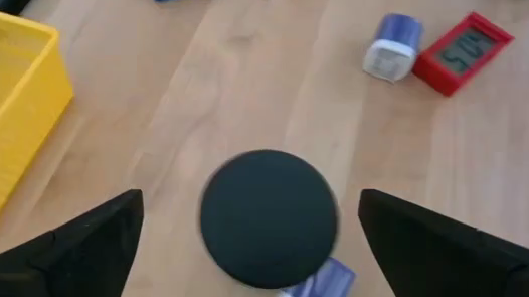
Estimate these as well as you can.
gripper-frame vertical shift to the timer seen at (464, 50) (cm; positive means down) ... -3.9
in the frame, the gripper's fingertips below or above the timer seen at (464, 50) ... below
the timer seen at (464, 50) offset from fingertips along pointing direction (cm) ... 14.1
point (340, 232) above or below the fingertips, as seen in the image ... below
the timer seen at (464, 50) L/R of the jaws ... right
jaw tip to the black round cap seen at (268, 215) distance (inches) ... 0.3
